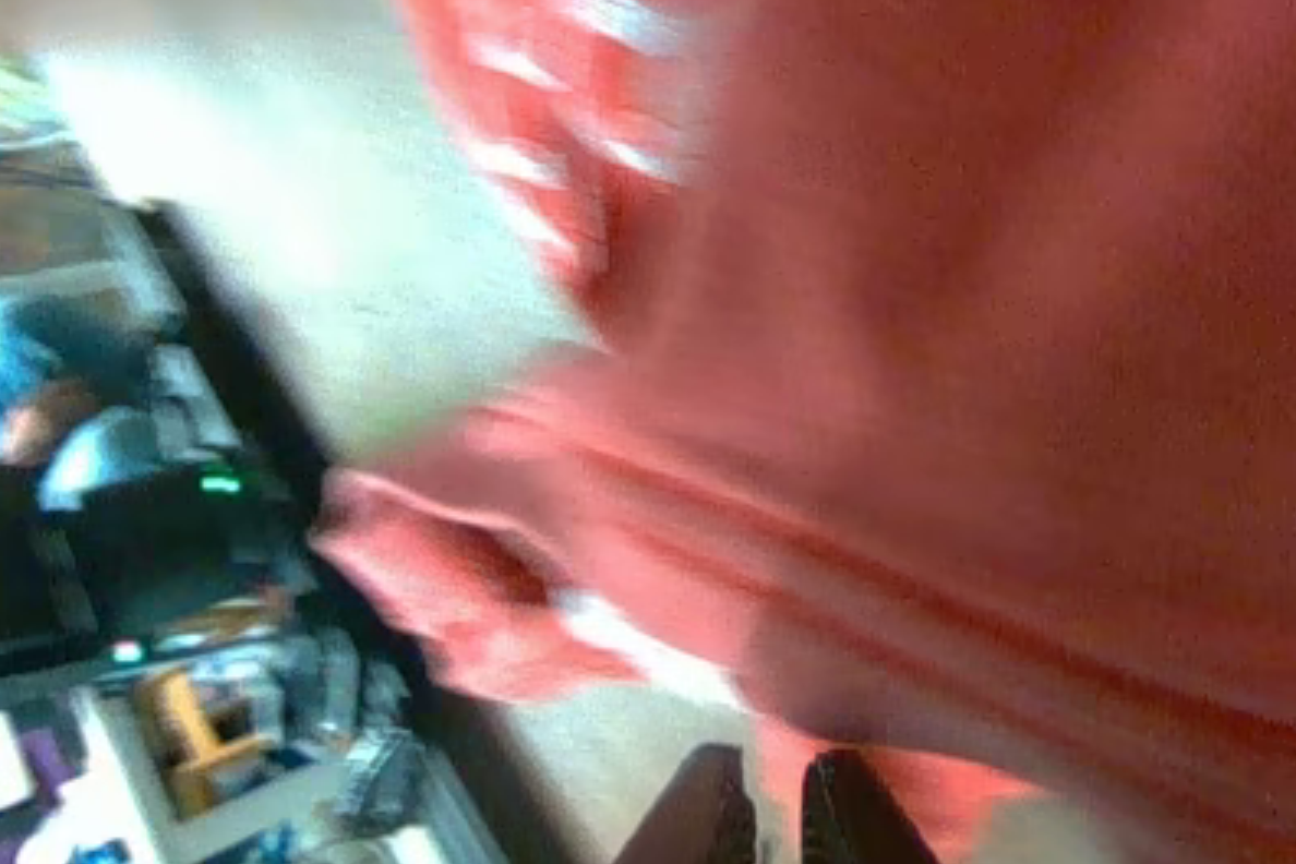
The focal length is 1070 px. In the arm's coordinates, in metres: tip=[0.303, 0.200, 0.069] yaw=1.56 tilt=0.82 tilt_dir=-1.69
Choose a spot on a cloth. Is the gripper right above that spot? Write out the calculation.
Cloth: at (1170, 211)
Going straight down, the gripper lands at: (1134, 566)
Error right in the image ≈ -0.003 m
Error up in the image ≈ 0.044 m
Image right, in the arm's axes = (cos(yaw), sin(yaw)) = (cos(1.56), sin(1.56)) = (0.011, 1.000)
Image up, in the arm's axes = (-sin(yaw), cos(yaw)) = (-1.000, 0.011)
Move = error right × image right + error up × image up = -0.003 × (0.011, 1.000) + 0.044 × (-1.000, 0.011) = (-0.044, -0.003) m
Target = tip + move = (0.303, 0.200) + (-0.044, -0.003) = (0.259, 0.197) m
Length of the move = √((-0.044)² + (-0.003)²) = 0.044 m
Lined up (within 0.02 m)? 0.044 ≥ 0.02, so no
